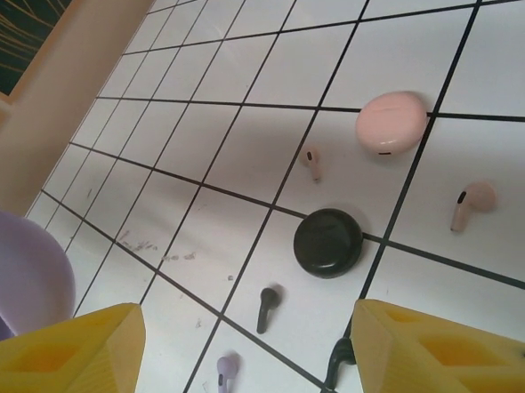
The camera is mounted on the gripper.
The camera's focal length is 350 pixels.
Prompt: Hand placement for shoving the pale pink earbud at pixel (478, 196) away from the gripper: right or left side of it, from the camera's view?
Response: left

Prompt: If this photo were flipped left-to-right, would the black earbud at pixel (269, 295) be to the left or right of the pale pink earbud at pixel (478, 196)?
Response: right

